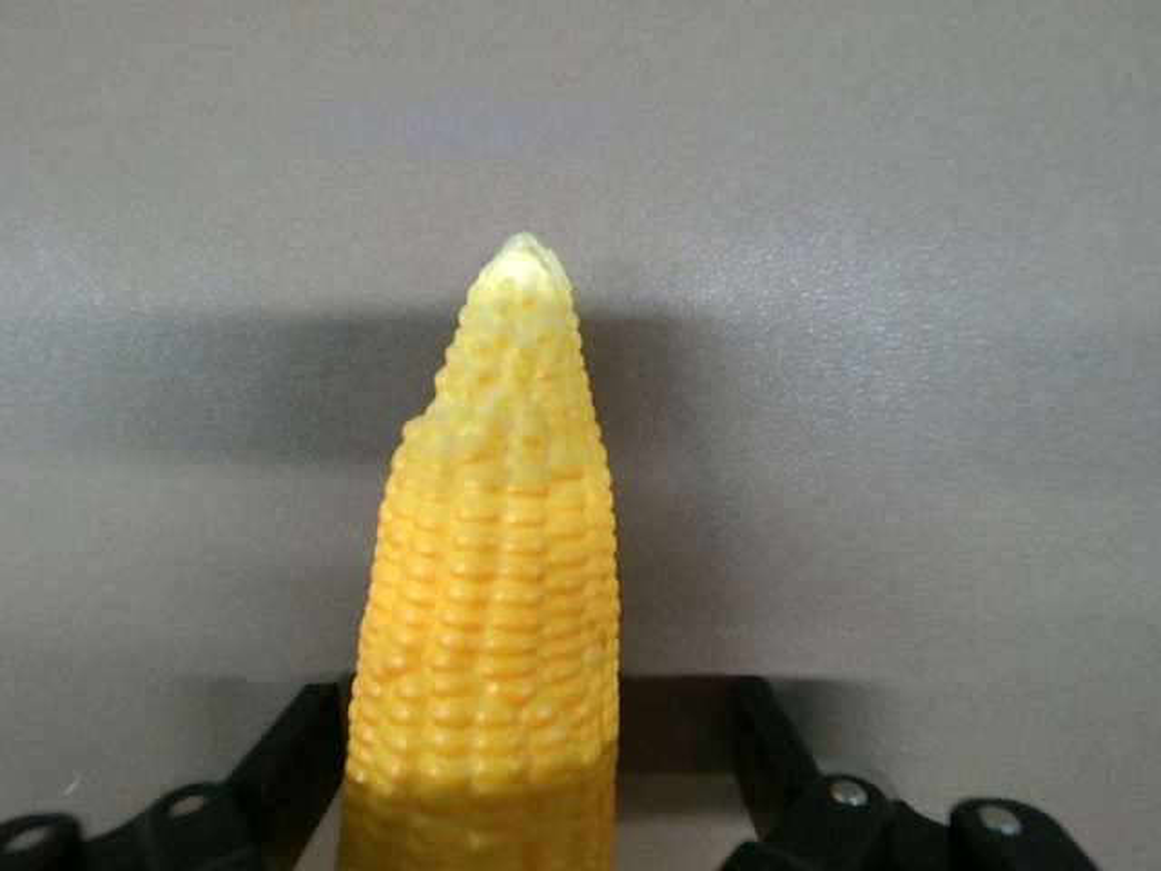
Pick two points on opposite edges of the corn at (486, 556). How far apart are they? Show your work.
Physical size ≈ 4.0 cm
Edges: (376, 548), (615, 566)
Size in the image = √((615 − 376)² + (566 − 548)²) = 240 px
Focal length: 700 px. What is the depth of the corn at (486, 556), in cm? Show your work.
Depth = focal length × physical size ÷ size in the image = 700 × 4.0 ÷ 240 = 11.7 cm
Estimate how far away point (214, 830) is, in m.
0.099
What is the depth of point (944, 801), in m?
0.145
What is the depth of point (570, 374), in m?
0.116
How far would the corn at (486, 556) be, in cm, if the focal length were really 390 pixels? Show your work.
Depth = focal length × physical size ÷ size in the image = 390 × 4.0 ÷ 240 = 6.5 cm
